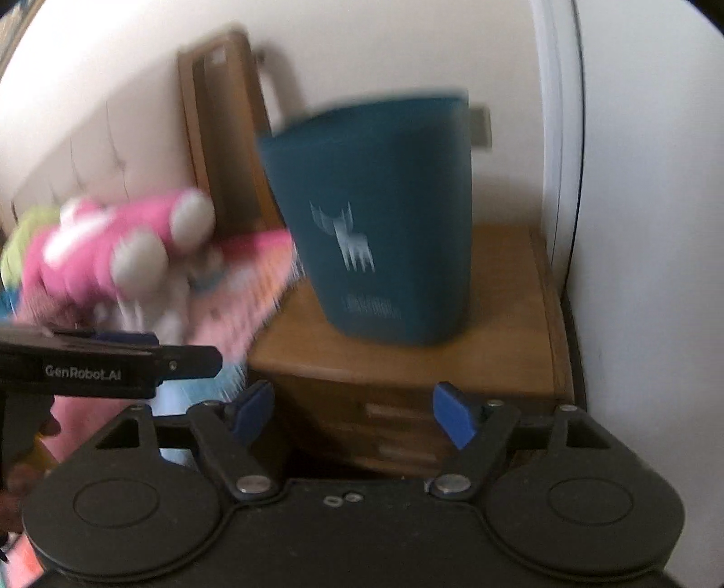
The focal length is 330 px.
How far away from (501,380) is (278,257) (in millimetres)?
427

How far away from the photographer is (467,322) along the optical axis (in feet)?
1.351

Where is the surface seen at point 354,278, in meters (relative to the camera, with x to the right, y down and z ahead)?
(0.000, -0.029, 0.354)

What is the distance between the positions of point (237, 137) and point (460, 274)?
461 millimetres

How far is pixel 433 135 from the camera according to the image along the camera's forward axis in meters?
0.256

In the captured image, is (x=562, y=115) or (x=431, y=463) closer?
(x=562, y=115)

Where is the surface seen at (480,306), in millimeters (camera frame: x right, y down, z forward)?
(166, 0, 426)

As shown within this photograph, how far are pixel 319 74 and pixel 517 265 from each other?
0.479 m

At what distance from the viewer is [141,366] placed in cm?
13.6

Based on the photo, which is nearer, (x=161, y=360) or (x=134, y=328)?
(x=161, y=360)

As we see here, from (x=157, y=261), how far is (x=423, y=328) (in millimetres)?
375

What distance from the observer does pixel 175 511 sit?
4.4cm

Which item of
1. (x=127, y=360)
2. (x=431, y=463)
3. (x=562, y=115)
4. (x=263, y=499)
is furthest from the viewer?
(x=431, y=463)

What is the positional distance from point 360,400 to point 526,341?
0.223m

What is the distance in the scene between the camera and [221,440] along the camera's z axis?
0.071 m

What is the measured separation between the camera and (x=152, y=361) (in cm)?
14.1

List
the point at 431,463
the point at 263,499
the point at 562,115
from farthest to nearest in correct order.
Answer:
the point at 431,463 > the point at 562,115 > the point at 263,499

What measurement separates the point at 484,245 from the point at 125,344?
1.702ft

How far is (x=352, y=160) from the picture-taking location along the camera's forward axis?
0.880 ft

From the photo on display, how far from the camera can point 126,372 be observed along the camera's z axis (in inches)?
5.13

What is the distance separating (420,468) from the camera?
0.564 meters

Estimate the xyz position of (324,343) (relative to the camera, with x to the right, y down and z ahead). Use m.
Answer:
(-0.038, 0.048, 0.433)

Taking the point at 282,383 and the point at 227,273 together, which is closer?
the point at 282,383
